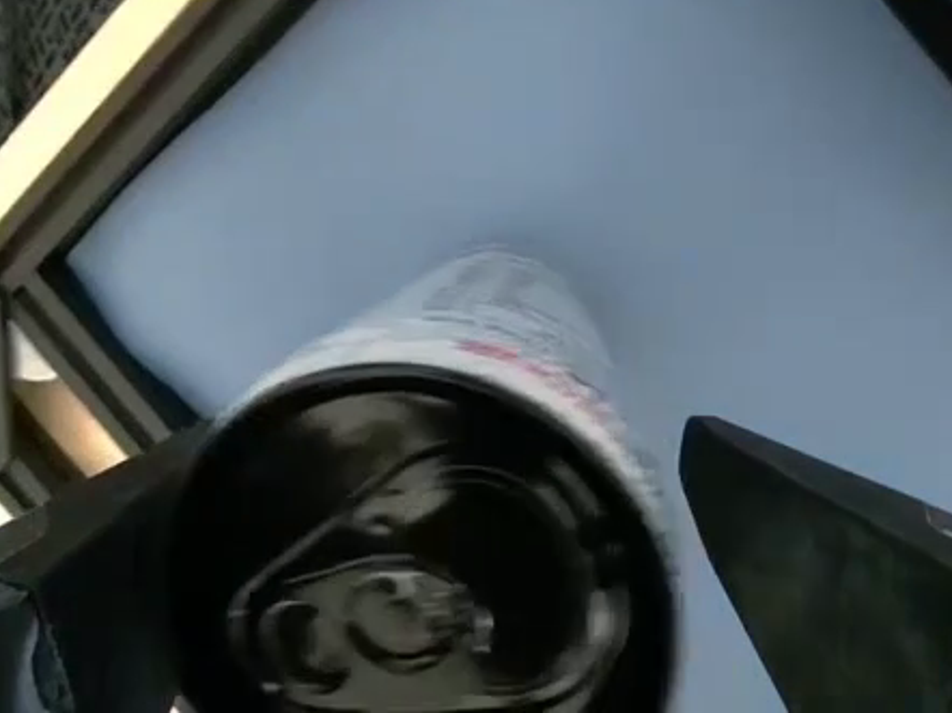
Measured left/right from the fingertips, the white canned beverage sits 0.3 inches left.
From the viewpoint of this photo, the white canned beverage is 2.9 inches away.
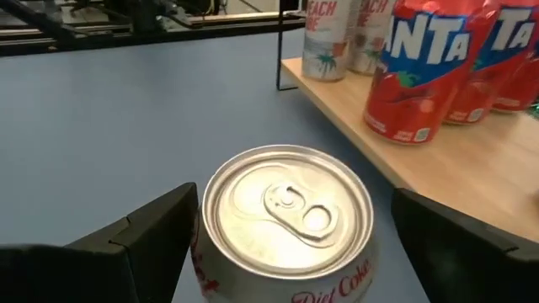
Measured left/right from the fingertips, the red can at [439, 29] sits 3.8 inches right.
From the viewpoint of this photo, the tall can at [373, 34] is 12.6 inches away.
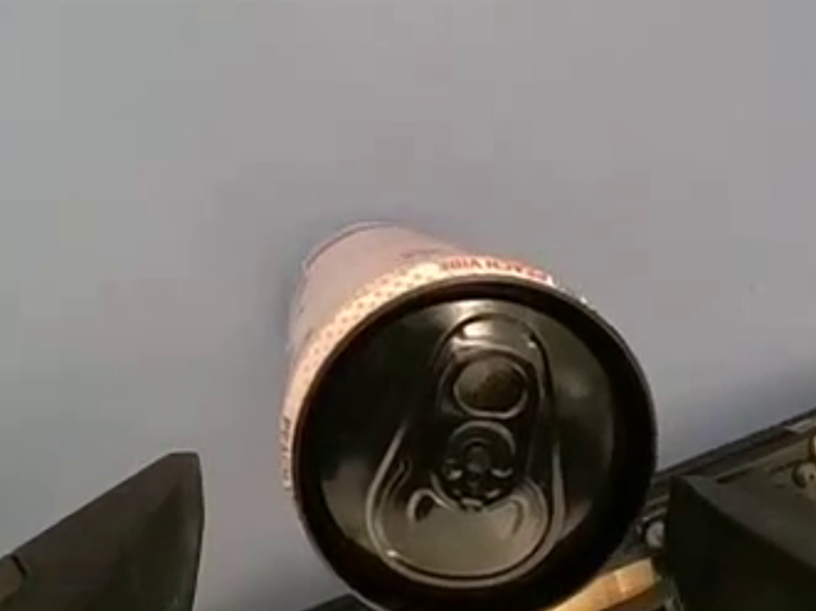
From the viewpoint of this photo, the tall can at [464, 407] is 4.5 inches away.
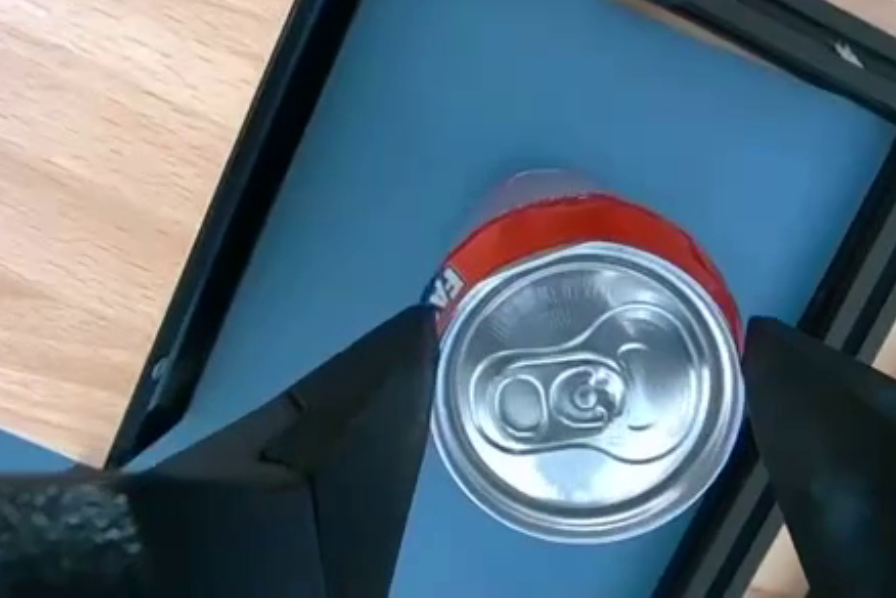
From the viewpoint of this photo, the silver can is 4.1 inches away.
